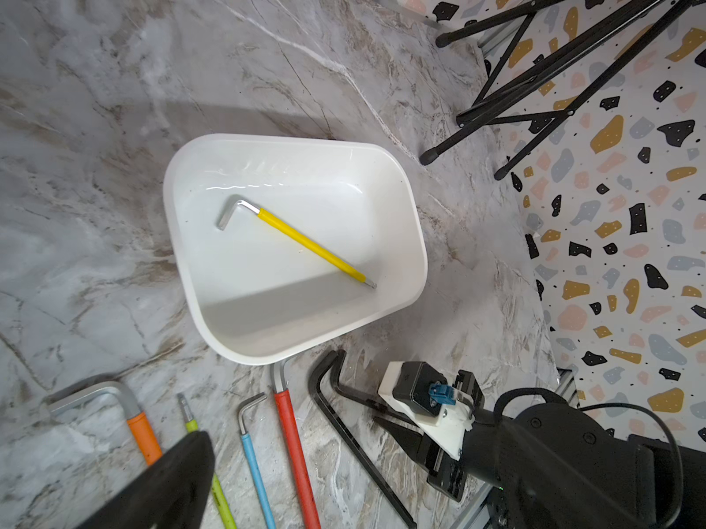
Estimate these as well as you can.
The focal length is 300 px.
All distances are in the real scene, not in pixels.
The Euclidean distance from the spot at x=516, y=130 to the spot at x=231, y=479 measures 772 mm.
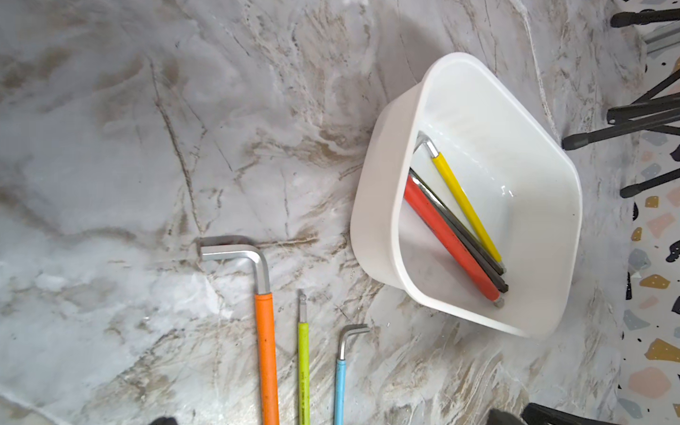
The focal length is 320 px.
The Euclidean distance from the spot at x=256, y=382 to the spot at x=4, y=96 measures 190 mm.
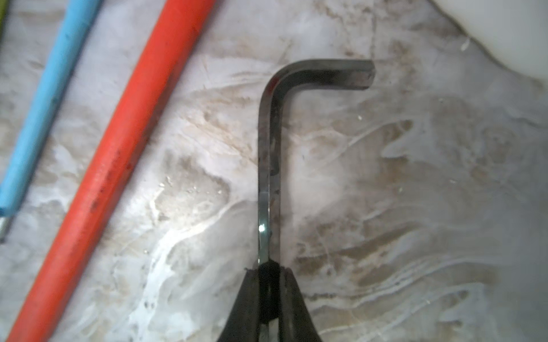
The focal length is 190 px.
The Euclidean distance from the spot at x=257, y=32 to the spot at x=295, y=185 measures 67 mm.
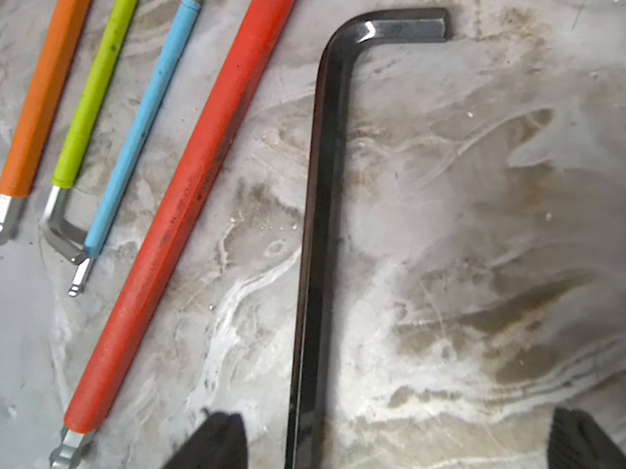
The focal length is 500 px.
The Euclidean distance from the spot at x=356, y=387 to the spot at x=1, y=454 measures 169 mm.
